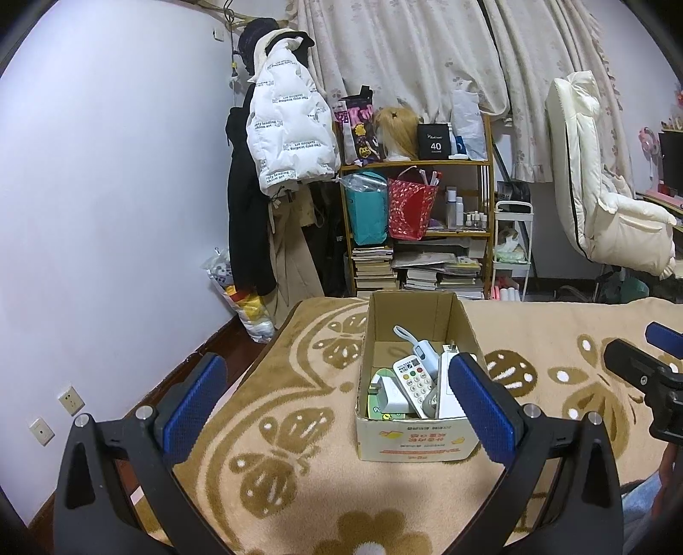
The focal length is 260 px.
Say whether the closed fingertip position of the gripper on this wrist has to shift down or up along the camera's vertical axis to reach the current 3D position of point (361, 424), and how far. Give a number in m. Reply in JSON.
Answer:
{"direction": "down", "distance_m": 0.107}

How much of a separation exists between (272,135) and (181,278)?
71.4 centimetres

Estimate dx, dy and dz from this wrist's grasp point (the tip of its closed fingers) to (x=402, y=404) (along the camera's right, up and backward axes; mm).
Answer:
(85, -129, -180)

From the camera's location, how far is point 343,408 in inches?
14.45

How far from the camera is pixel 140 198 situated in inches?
31.37

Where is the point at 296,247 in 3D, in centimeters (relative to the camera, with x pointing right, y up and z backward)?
(-18.9, 14.3, -118.7)

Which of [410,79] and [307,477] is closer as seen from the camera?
[307,477]

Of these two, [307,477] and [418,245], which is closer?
[307,477]

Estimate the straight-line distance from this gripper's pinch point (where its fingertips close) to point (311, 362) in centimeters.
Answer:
37.7

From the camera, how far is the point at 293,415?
0.366 meters

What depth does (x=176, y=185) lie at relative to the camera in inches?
37.50

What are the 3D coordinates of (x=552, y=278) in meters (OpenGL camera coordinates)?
(1.314, -0.001, -1.216)

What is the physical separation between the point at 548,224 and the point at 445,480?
1.500 m

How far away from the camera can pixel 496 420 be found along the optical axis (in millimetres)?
64

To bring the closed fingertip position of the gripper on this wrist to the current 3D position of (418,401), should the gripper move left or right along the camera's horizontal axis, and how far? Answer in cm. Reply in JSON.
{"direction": "right", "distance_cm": 10.2}

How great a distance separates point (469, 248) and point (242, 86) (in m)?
1.523

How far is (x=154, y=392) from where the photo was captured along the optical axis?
85.0 centimetres

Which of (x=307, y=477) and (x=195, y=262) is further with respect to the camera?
(x=195, y=262)

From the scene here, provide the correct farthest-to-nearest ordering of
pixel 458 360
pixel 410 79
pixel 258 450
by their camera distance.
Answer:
pixel 410 79 → pixel 258 450 → pixel 458 360

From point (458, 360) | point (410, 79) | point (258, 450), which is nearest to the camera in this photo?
point (458, 360)

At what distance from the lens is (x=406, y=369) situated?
0.329 meters

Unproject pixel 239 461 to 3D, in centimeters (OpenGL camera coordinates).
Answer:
(-13.7, -25.4, -28.3)

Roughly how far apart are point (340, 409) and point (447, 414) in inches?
6.86

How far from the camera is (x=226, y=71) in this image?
105.8 cm

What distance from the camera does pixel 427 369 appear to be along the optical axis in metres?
0.344

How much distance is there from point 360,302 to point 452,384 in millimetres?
581

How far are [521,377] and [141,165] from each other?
1.330m
